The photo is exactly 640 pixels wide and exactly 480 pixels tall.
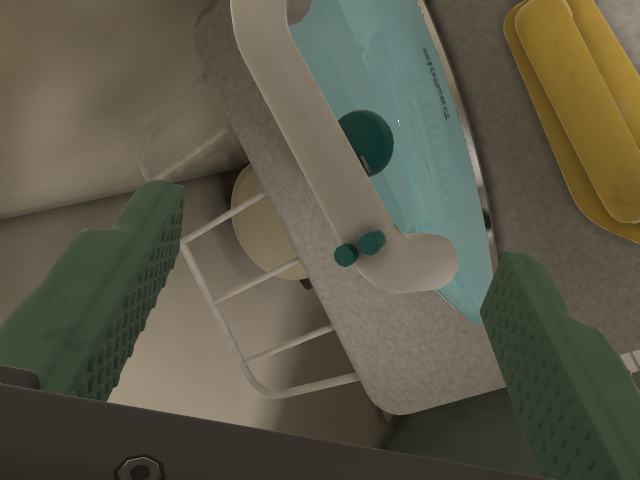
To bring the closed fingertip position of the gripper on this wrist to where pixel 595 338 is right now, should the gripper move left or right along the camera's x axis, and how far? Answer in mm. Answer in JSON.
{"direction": "right", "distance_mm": 51}

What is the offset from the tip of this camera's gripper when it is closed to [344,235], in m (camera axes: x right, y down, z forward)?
(0.008, -0.005, 0.162)

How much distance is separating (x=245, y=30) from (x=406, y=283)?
0.525 ft

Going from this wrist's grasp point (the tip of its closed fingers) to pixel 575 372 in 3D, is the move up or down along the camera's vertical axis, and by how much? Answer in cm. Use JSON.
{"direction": "down", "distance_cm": 2.2}

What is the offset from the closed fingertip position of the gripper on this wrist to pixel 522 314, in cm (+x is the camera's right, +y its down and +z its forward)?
(4.0, 1.4, -2.0)

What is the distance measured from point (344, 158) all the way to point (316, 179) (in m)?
0.018

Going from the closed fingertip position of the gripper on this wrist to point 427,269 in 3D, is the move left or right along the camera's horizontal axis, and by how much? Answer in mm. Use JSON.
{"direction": "right", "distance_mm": 56}

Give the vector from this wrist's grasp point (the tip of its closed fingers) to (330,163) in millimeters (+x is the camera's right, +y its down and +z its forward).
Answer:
(0, -43, 155)

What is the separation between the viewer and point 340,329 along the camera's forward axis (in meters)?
0.496

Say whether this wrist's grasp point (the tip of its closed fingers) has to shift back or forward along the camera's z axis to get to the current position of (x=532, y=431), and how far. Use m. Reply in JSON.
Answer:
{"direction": "back", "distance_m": 0.036}

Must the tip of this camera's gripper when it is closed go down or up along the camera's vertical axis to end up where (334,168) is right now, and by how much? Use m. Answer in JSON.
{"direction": "up", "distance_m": 0.040}

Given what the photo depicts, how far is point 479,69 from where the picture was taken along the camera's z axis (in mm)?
397

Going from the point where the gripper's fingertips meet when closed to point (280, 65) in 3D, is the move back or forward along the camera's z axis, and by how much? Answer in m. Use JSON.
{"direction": "forward", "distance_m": 0.153}

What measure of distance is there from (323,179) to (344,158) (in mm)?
16

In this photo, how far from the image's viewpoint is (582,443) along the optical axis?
100 millimetres

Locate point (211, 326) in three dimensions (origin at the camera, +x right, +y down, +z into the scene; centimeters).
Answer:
(-20.3, 16.2, 110.6)

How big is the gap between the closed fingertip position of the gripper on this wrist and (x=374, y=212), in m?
0.161

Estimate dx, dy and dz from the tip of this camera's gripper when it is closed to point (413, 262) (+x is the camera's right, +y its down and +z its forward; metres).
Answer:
(0.046, 0.009, 0.170)

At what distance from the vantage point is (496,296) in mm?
150

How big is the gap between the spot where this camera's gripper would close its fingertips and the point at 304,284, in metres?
0.984
